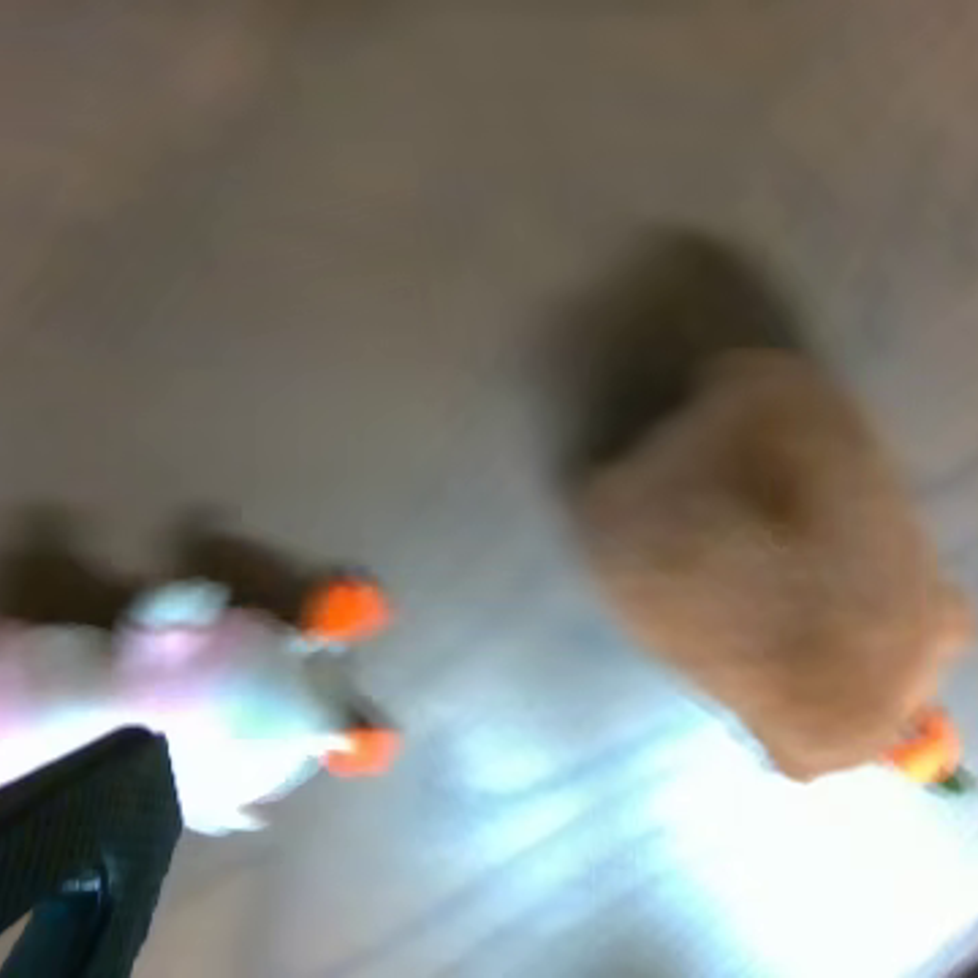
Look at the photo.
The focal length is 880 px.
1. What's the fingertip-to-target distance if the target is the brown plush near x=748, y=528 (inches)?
It measures 4.4 inches.
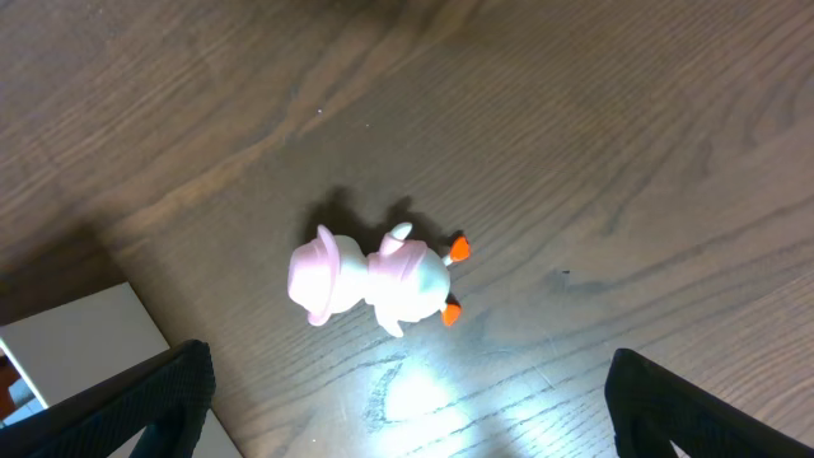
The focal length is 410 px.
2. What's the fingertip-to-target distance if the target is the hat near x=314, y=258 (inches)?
It measures 6.8 inches.
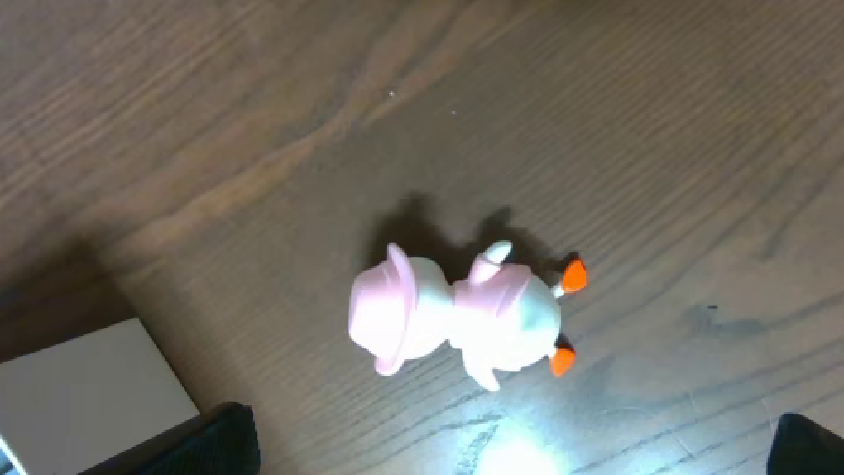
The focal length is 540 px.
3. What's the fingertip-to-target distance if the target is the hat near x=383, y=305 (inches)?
It measures 6.7 inches.
